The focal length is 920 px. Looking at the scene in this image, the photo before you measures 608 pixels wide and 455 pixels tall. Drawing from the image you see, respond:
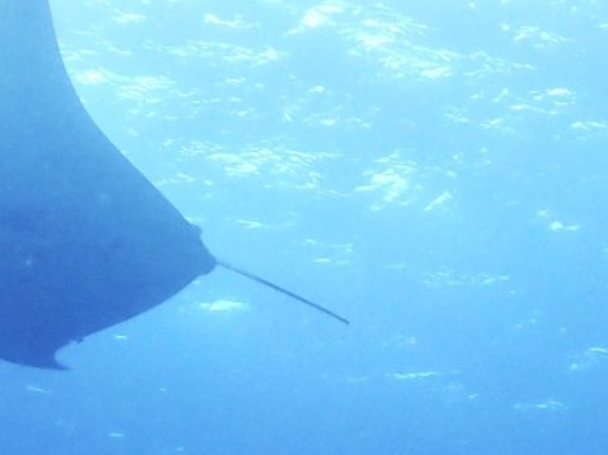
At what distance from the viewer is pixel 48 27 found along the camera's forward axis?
9561 millimetres

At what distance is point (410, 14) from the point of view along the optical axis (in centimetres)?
1784

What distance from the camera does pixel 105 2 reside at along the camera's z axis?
18.1 meters

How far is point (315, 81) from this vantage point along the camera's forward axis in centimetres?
1979

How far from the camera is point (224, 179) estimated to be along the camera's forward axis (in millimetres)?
23473

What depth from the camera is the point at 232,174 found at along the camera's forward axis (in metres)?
23.3

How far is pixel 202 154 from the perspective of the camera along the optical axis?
22497 millimetres

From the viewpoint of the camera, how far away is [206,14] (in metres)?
18.4

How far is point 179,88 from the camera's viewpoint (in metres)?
20.3
